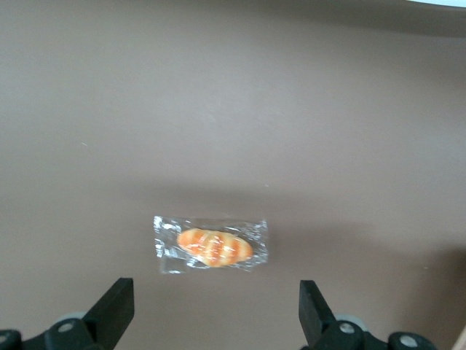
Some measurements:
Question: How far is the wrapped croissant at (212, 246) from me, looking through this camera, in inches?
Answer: 19.5in from the camera.

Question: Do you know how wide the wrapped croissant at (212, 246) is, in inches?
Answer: Just about 2.6in.

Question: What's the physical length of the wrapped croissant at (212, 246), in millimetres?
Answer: About 137mm, I think.

